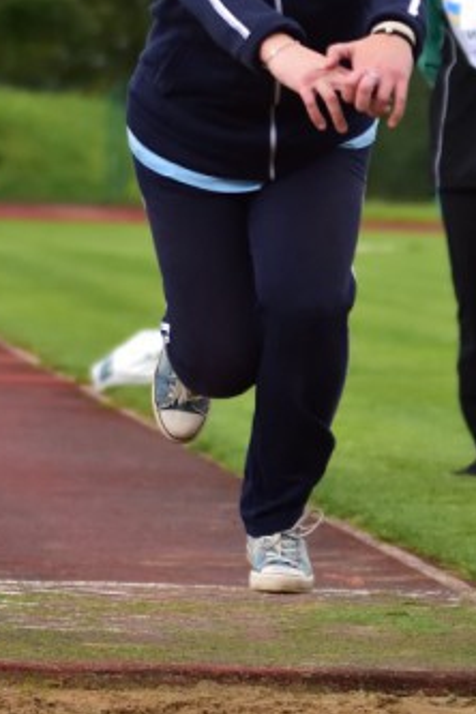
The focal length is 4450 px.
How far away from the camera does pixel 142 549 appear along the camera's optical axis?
1246 centimetres

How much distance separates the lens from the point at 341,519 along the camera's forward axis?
13.7m

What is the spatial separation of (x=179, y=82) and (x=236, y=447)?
6630 mm

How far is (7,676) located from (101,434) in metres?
8.43

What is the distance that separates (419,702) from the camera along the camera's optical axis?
350 inches

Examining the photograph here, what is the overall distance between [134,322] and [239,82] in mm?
18190

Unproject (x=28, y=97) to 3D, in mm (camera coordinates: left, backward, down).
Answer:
(3552, -75616, -4408)

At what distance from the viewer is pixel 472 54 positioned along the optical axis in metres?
14.5

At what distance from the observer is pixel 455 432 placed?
18.1 metres

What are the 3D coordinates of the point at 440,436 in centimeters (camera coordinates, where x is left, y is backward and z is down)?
(-81, -1780, 32)

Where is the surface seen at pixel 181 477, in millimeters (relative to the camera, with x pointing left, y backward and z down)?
(196, -15383, 414)

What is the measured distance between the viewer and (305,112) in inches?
393

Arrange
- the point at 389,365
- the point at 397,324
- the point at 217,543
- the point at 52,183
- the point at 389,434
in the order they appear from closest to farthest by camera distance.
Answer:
the point at 217,543, the point at 389,434, the point at 389,365, the point at 397,324, the point at 52,183

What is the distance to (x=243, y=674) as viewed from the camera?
926 centimetres

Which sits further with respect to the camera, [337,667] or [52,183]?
[52,183]

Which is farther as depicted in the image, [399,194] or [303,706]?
[399,194]

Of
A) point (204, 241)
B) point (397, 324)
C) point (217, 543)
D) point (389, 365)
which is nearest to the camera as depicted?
point (204, 241)

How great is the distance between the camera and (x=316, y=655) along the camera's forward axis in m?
9.68

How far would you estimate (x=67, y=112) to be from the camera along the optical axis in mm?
75614

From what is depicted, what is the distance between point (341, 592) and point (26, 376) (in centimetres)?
1083

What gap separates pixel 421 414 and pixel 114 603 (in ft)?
28.0

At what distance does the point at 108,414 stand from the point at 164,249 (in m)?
8.48

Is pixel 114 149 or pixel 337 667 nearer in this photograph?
pixel 337 667
